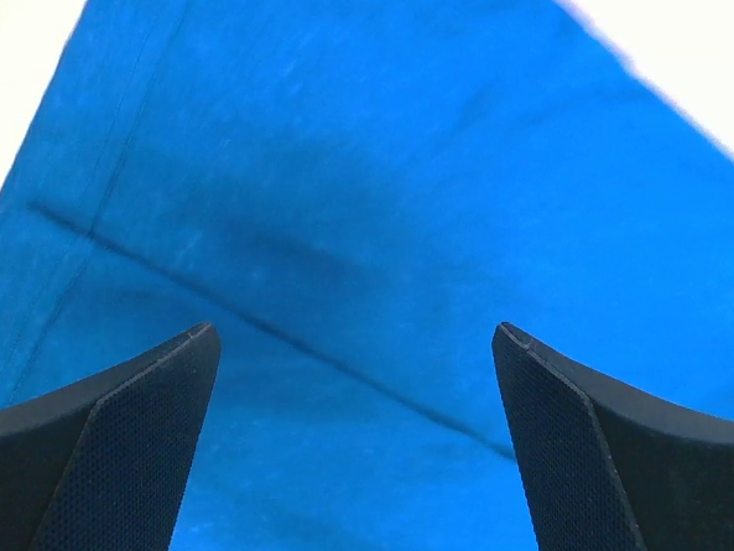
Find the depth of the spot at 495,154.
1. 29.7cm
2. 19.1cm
2
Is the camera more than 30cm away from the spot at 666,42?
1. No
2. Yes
1
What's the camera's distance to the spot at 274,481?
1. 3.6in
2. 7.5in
2
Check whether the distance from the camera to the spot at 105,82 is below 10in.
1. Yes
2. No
1
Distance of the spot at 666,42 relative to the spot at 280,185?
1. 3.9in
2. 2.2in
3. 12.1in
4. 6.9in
4
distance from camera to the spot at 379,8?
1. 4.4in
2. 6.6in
2
